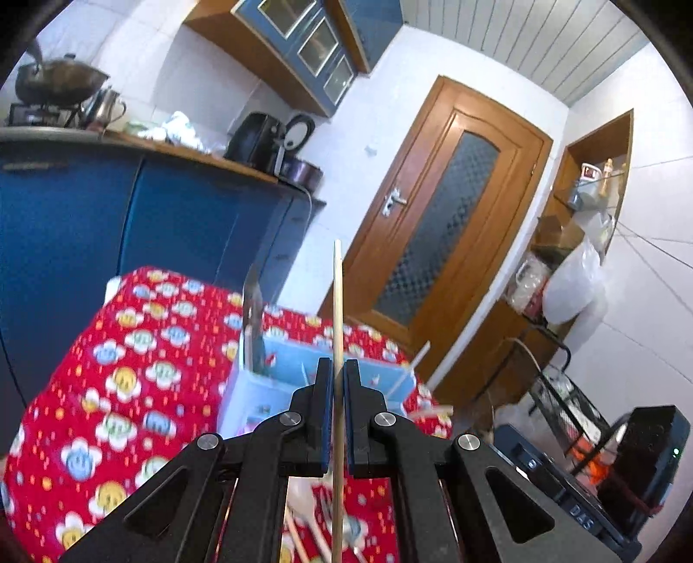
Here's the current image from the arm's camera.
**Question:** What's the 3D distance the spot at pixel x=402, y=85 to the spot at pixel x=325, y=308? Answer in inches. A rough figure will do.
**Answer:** 62 in.

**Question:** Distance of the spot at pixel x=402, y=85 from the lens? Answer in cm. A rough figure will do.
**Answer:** 129 cm.

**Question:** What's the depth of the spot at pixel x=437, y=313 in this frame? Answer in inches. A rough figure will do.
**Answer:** 62 in.

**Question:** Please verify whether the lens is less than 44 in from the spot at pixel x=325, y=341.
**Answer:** Yes.

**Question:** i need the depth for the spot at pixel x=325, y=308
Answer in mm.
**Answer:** 1708 mm.

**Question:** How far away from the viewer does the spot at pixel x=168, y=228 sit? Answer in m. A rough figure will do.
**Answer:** 0.62 m.

